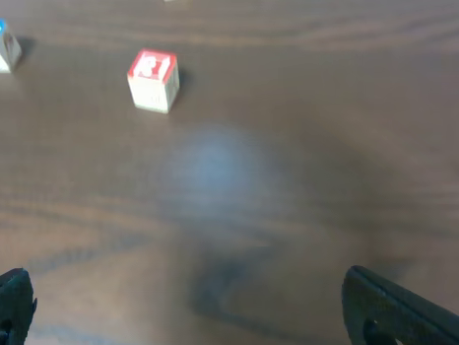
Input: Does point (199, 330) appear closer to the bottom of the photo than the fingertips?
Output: Yes.
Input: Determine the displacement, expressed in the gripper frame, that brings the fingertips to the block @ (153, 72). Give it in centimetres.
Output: 2.2 centimeters to the left; 4.3 centimeters up; 17.0 centimeters forward.
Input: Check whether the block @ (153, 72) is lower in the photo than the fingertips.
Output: No.
